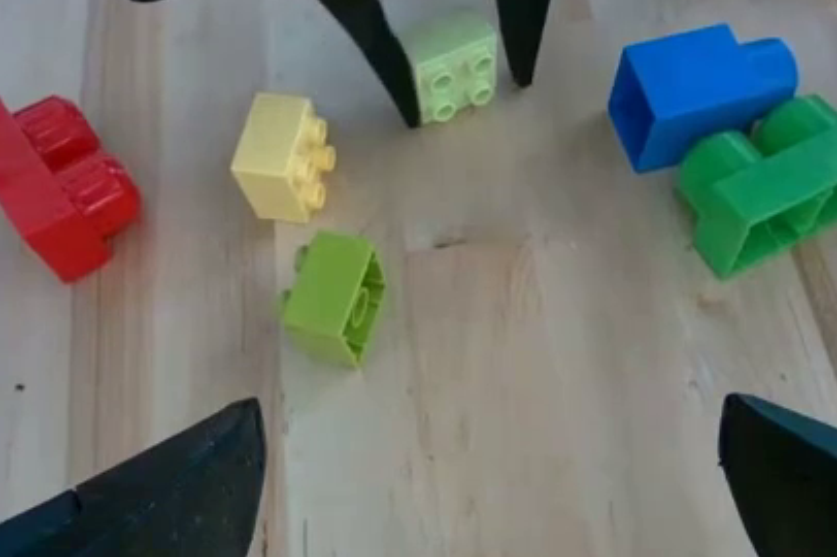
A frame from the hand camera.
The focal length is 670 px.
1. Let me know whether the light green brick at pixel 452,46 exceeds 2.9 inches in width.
no
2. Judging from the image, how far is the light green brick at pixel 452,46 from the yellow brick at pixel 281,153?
about 2.8 inches
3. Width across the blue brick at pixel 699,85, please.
about 1.4 inches
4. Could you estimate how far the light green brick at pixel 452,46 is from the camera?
about 9.1 inches
